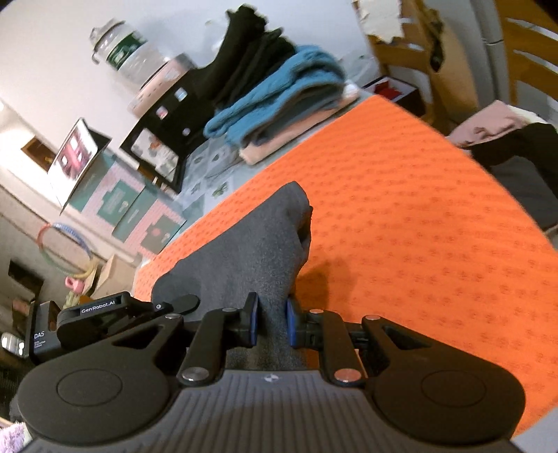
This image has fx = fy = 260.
How far away does the jar @ (122,48) sit from the point where this was shot? Close to 0.658m.
How much is the distance from point (466,346) to the orange mat @ (400,216)? About 0.182m, straight-line.
how much behind point (364,214) is point (74,145) Estimated 0.155m.
If you measured from the camera, would point (153,164) or the orange mat @ (400,216) be closer? The orange mat @ (400,216) is nearer.
How far into the scene is point (150,191), counting from the camera? That's 0.605m.
Point (364,350) — depth? Looks like 0.075m.
Say the depth of point (466,346). 0.178m or so.
How far are the jar @ (122,48) and point (74,145) from each other? 0.498m
